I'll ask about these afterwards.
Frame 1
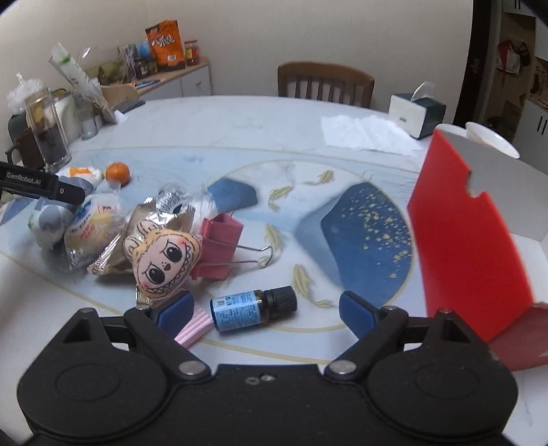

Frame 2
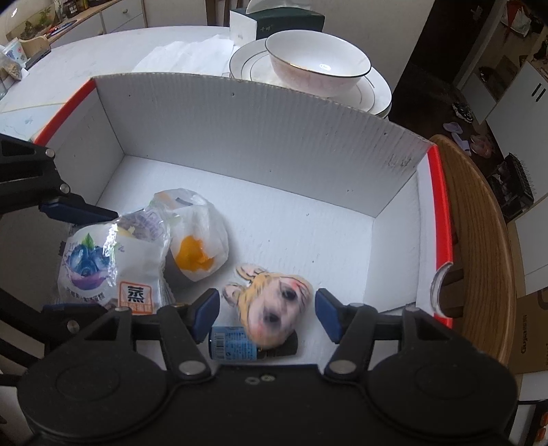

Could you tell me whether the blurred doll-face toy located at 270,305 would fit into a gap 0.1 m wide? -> Yes.
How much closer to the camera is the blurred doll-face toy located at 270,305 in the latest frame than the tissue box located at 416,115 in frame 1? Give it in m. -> 0.27 m.
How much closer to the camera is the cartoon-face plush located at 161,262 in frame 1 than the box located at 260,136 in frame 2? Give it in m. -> 0.03 m.
